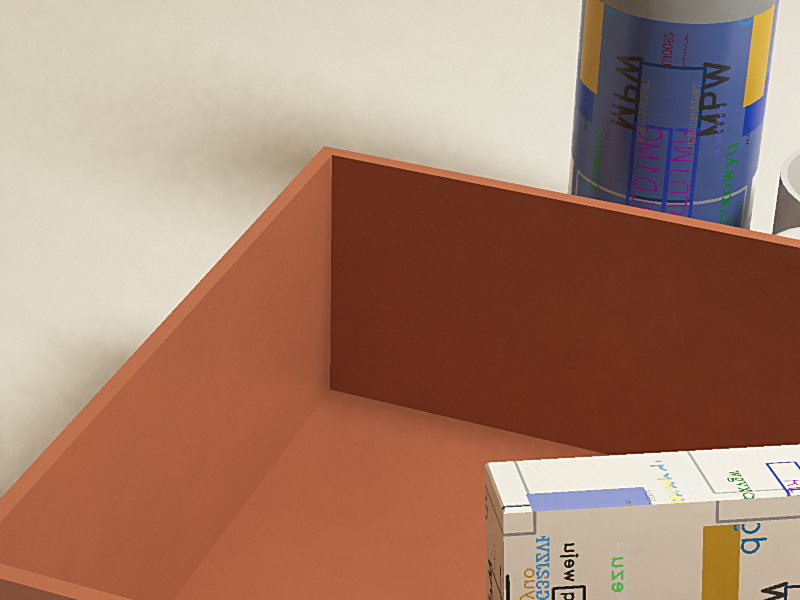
is the camera less than 80 inches away from the spot at (665, 58)
Format: JSON
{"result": true}
Is the spot at (623, 82) farther from the camera than the spot at (436, 163)? Format: JSON
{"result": false}
I'm trying to figure out if the spot at (238, 363) or the spot at (641, 466) is closer to the camera. Which? Format: JSON
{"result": "spot at (641, 466)"}
Checking: how far is the spot at (278, 214) from my camera right now (inches)? Roughly is fine. Format: JSON
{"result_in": 32}
What's the distance from my viewpoint to the spot at (684, 423) (inches)? Roughly is fine. Format: JSON
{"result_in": 34}
How far is the spot at (623, 82) located from the spot at (436, 163) (inches)? Roughly is fine. Format: JSON
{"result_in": 8}
Checking: how far is the spot at (278, 214) from the spot at (684, 423) (inches)? Roughly is fine. Format: JSON
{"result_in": 8}
